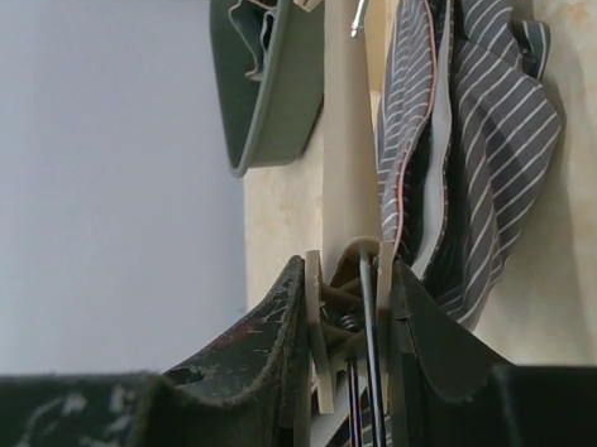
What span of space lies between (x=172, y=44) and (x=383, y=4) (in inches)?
22.83

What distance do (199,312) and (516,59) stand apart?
0.66 metres

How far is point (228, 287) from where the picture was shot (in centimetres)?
82.5

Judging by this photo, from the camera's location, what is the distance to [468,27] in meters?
0.23

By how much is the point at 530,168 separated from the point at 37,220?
2.337ft

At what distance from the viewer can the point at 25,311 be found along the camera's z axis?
747 millimetres

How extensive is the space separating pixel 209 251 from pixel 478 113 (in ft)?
2.14

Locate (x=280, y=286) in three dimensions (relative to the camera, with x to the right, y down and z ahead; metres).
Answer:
(-0.004, 0.014, 0.122)

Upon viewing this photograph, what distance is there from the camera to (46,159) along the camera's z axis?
787 millimetres

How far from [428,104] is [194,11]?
75.0 centimetres

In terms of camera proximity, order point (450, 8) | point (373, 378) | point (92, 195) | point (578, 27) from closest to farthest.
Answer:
point (373, 378)
point (578, 27)
point (450, 8)
point (92, 195)

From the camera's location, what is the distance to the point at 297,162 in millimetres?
554

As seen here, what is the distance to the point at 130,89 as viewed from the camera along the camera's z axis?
838 millimetres

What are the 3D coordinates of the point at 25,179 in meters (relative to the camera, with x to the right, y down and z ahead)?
(-0.357, -0.059, 0.776)

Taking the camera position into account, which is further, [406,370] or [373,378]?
[373,378]

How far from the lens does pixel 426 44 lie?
0.25 meters

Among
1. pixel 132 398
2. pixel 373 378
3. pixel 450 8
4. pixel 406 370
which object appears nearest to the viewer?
pixel 132 398

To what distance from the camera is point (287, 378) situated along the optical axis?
7.4 cm

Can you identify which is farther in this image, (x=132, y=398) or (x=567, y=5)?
(x=567, y=5)

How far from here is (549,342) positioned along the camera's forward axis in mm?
217

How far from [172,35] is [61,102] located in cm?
19.5

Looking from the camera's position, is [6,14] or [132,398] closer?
[132,398]

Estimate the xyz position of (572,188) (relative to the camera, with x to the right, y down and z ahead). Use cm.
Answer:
(10.8, -1.4, 20.4)
